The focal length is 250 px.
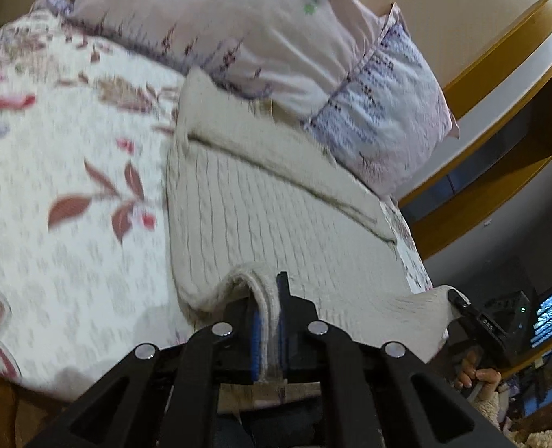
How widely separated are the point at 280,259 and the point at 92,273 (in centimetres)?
16.1

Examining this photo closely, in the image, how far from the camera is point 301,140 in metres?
0.48

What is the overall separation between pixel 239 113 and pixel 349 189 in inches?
10.89

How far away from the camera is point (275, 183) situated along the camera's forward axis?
31.3 centimetres

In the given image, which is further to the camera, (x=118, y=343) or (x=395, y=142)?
(x=395, y=142)

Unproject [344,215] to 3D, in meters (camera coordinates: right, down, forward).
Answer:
(0.116, -0.014, 0.417)

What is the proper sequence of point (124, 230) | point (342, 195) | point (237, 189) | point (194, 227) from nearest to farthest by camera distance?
point (124, 230) → point (194, 227) → point (237, 189) → point (342, 195)

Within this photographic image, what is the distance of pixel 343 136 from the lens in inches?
21.51

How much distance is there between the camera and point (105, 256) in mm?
127

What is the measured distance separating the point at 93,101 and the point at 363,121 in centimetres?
53.5

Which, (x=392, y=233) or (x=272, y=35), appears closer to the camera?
(x=272, y=35)

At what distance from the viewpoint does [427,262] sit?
1.86 m

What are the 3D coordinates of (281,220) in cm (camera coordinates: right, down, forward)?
(0.6, -0.4, 27.1)

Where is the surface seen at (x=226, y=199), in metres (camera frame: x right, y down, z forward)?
(-0.046, -0.023, 0.228)

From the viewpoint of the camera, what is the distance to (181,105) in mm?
256

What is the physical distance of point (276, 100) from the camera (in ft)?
1.33

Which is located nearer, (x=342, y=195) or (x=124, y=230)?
(x=124, y=230)

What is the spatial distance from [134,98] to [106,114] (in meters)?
0.05

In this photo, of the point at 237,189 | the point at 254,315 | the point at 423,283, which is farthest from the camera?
the point at 423,283

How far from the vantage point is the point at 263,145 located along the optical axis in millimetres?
348

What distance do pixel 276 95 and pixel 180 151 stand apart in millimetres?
266

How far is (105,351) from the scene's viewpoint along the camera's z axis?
0.10 m

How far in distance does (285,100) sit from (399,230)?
536 millimetres
